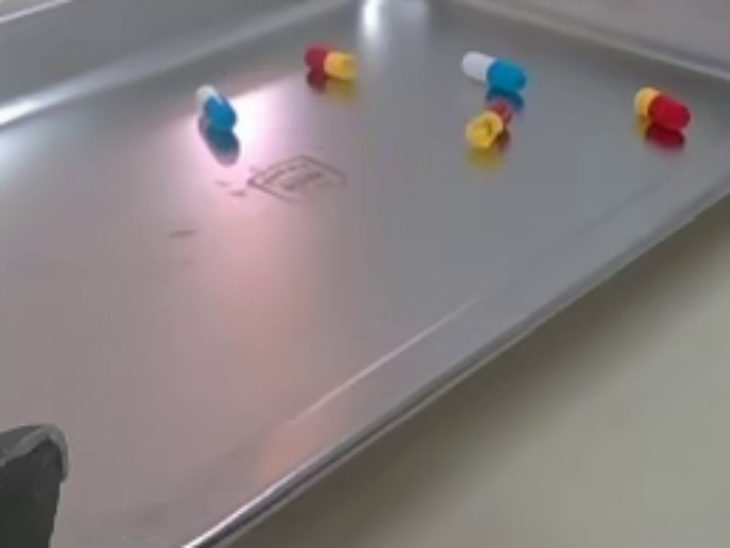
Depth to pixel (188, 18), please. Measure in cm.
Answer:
It's 36.8 cm away.
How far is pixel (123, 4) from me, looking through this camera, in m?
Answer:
It's 0.352 m away.
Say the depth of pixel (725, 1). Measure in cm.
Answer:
That's 33.2 cm.
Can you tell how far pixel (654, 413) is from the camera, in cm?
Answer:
20.1 cm from the camera.
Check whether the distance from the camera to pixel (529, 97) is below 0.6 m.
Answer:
Yes
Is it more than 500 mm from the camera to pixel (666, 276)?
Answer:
No
